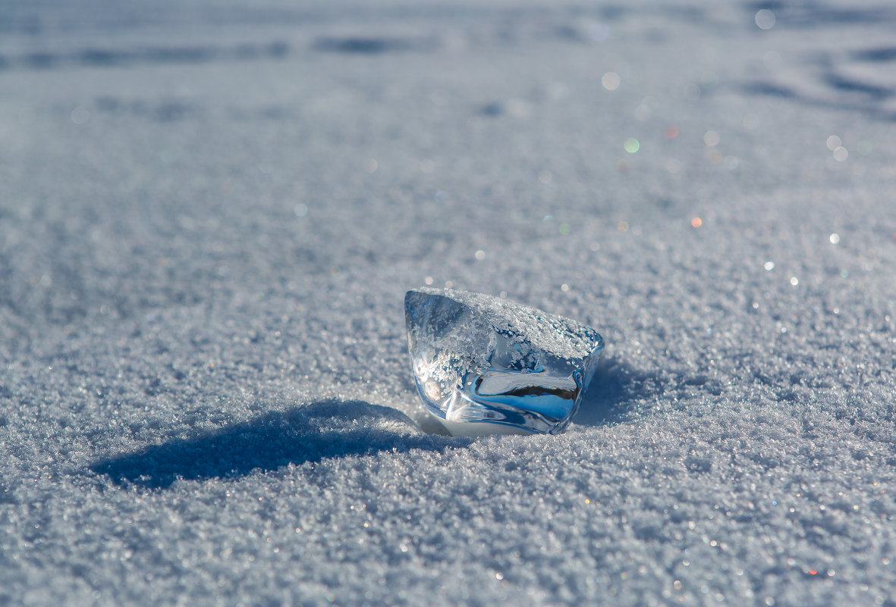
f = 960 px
Question: 10 cm of clearance, enough for the clear ice fragment at x=498, y=364? Yes or no?
Answer: Yes.

Question: distance from camera to the clear ice fragment at x=498, y=364?
Answer: It's about 28.6 cm away.

